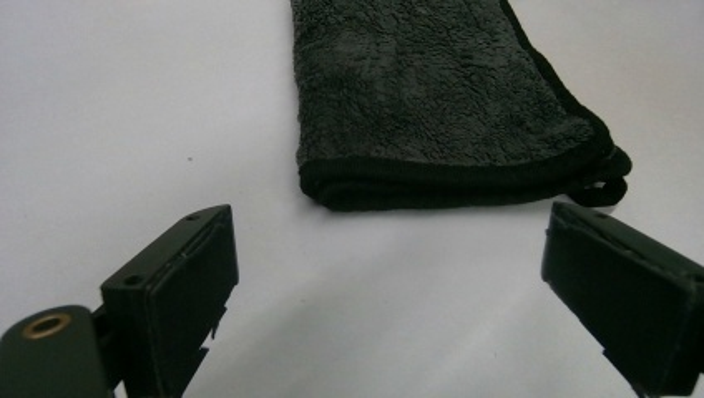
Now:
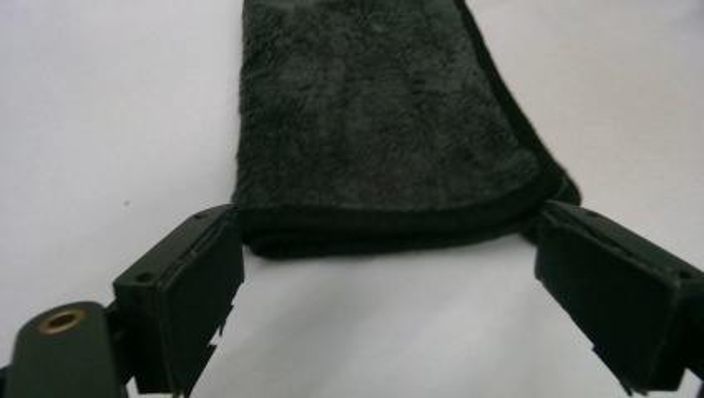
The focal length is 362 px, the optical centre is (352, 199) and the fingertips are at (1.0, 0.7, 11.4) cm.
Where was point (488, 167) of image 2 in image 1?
[540, 132]
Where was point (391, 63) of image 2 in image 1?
[438, 41]
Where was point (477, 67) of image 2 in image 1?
[519, 47]
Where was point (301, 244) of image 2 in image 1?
[368, 195]
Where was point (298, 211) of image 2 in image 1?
[367, 162]
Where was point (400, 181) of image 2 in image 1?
[460, 141]
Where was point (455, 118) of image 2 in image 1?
[504, 89]
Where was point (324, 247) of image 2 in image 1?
[389, 201]
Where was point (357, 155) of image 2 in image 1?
[416, 117]
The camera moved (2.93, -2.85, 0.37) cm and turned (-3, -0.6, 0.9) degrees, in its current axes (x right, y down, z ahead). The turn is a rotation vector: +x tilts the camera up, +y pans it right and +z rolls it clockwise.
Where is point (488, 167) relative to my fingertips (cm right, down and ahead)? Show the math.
In image 1: (540, 132)
Lens distortion: small
Without the rotation = (540, 132) rotated by (3, 0.6, -0.9) degrees = (546, 109)
Parallax in x = 546 - 488 = 58 px
Pixels from centre = 546 - 352 = 194 px
Depth = (focal length × move right - pixels from centre × move ahead) / parallax = (362 × 2.93 - 194 × 0.37) / 58 = (1060.66 - 71.78) / 58 = 988.88 / 58 = 17.0 cm
Right of the camera = (x - centre x) × depth / focal length = (488 - 352) × 17.0 / 362 = 6.4 cm
Down from the camera = (y - centre y) × depth / focal length = (167 - 199) × 17.0 / 362 = -1.5 cm
Offset = (right, down, depth) - fingertips = (6.4, -1.5, 17.0) - (1.0, 0.7, 11.4) = (5.4, -2.2, 5.6) cm
Between the fingers? no
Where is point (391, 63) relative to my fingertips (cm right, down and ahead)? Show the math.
In image 1: (438, 41)
Lens distortion: small
Without the rotation = (438, 41) rotated by (3, 0.6, -0.9) degrees = (442, 16)
Parallax in x = 442 - 391 = 51 px
Pixels from centre = 442 - 352 = 90 px
Depth = (focal length × move right - pixels from centre × move ahead) / parallax = (362 × 2.93 - 90 × 0.37) / 51 = (1060.66 - 33.3) / 51 = 1027.36 / 51 = 20.1 cm
Right of the camera = (x - centre x) × depth / focal length = (391 - 352) × 20.1 / 362 = 2.2 cm
Down from the camera = (y - centre y) × depth / focal length = (63 - 199) × 20.1 / 362 = -7.6 cm
Offset = (right, down, depth) - fingertips = (2.2, -7.6, 20.1) - (1.0, 0.7, 11.4) = (1.2, -8.3, 8.7) cm
Between the fingers? no
